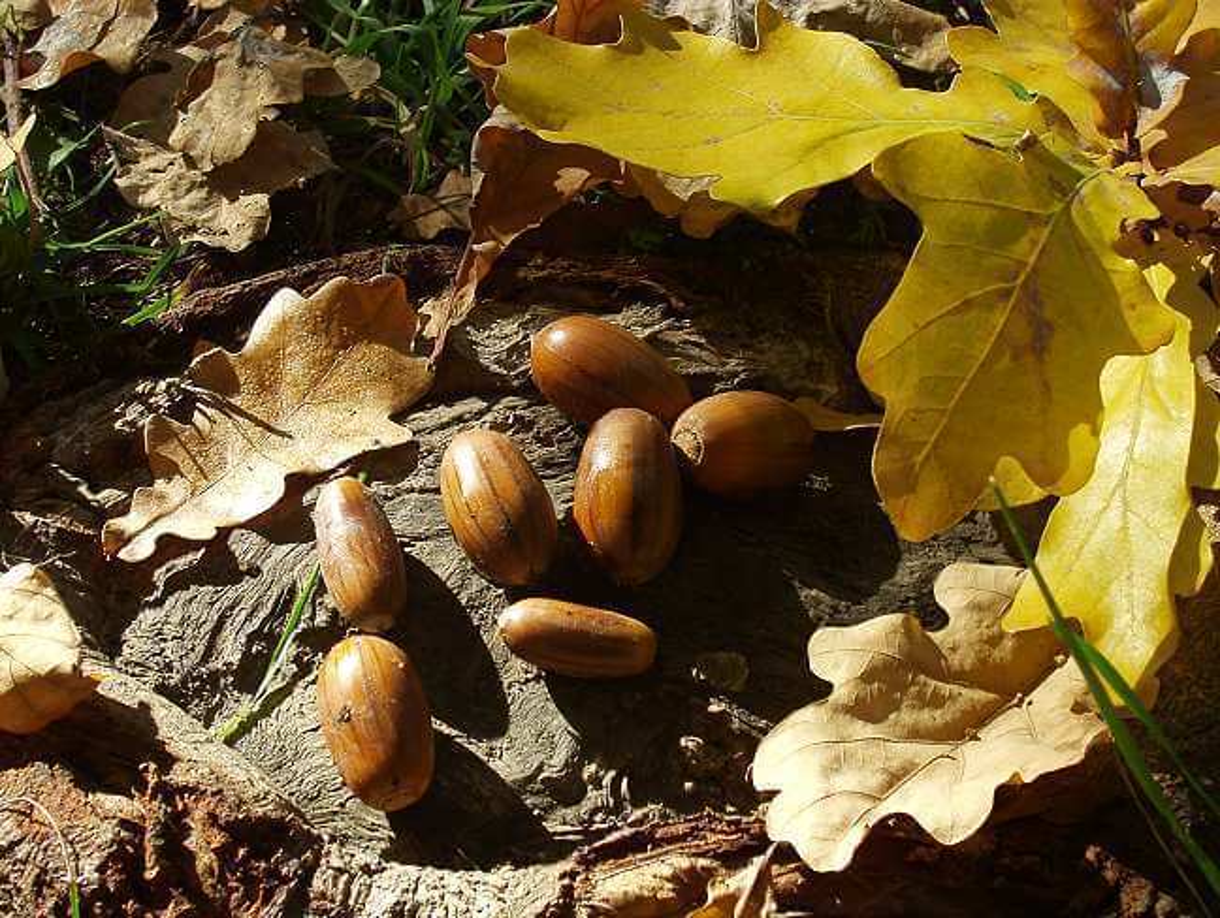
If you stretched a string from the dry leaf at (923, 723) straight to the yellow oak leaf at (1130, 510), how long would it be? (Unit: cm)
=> 4.4
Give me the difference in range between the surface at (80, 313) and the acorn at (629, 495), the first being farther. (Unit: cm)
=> 5.5
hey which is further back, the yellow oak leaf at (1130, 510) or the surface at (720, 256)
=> surface at (720, 256)
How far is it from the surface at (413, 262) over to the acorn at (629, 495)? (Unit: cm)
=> 7.0
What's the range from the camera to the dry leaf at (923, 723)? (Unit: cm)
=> 34.3
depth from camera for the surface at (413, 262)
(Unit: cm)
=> 40.4
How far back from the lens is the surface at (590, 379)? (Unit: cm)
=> 37.5
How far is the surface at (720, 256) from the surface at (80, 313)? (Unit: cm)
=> 11.4
